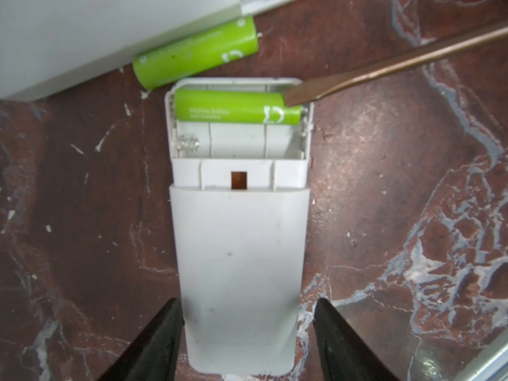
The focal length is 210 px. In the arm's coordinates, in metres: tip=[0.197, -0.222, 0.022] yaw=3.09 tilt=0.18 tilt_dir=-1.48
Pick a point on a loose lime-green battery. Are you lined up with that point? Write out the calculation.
Loose lime-green battery: pixel (195, 52)
Spot straight below the gripper: (247, 284)
Error right in the picture ~ -0.017 m
Error up in the picture ~ 0.095 m
Picture right, in the arm's axes = (cos(yaw), sin(yaw)) = (cos(3.09), sin(3.09)) = (-0.999, 0.052)
Picture up, in the arm's axes = (-sin(yaw), cos(yaw)) = (-0.052, -0.999)
Move = error right * picture right + error up * picture up = -0.017 * (-0.999, 0.052) + 0.095 * (-0.052, -0.999) = (0.012, -0.096) m
Target = tip + move = (0.197, -0.222) + (0.012, -0.096) = (0.209, -0.318) m
Length of the move = sqrt(0.012**2 + (-0.096)**2) = 0.097 m
Lined up (within 0.02 m)? 0.097 >= 0.02, so no
